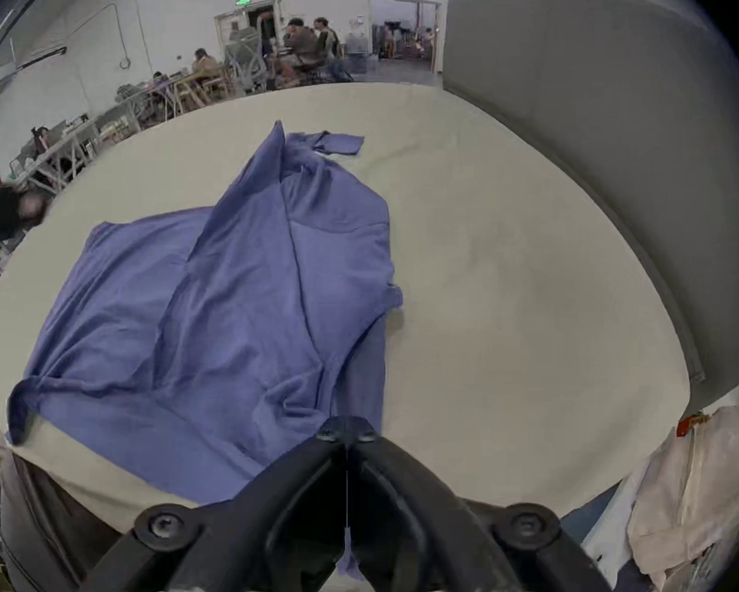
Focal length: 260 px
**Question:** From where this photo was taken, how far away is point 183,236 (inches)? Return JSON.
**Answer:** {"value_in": 11.4}

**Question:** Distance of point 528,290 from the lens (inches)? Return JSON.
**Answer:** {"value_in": 9.8}

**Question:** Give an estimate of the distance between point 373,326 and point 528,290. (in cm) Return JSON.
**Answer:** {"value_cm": 17.4}

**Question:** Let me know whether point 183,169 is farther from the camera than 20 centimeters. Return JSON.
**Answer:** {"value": true}

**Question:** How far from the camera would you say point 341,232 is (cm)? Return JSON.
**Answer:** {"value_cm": 29.0}

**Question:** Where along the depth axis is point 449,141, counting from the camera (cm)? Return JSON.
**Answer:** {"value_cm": 48.8}

